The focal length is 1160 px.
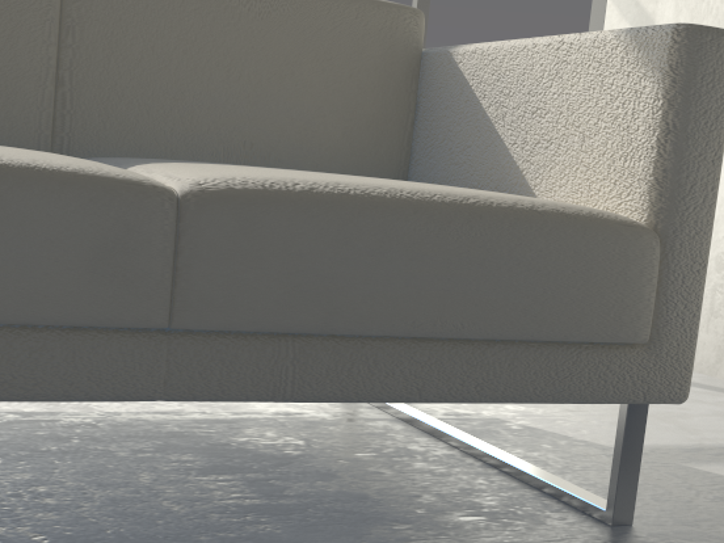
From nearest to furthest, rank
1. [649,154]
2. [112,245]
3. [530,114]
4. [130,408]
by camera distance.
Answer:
[112,245], [649,154], [530,114], [130,408]

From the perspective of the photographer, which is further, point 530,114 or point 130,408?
point 130,408

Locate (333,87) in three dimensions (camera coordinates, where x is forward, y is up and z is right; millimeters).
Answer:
(1781, 279, -43)

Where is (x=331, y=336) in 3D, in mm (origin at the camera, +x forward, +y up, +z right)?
(1182, -66, -31)

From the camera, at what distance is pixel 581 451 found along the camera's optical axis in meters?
1.77

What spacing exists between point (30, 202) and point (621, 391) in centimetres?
70

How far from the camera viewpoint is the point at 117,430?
5.25 ft

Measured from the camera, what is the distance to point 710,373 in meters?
2.69

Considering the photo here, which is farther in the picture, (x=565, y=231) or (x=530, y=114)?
(x=530, y=114)

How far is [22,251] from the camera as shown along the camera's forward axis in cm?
101

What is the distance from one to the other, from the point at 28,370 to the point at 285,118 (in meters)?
0.80

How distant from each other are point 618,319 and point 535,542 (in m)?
0.27

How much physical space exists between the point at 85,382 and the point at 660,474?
0.94 metres

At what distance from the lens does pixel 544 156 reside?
1.54 m

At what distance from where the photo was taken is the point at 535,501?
1461mm

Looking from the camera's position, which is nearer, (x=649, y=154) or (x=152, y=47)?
(x=649, y=154)

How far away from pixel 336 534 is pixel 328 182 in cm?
38

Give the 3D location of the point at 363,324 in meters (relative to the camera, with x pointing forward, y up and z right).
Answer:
(1.17, -0.05, 0.00)

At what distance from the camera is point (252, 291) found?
3.65 feet

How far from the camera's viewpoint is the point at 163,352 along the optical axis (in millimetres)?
1099

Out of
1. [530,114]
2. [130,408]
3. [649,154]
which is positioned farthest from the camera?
[130,408]

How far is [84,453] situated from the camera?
4.81ft

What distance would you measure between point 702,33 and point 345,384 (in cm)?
57
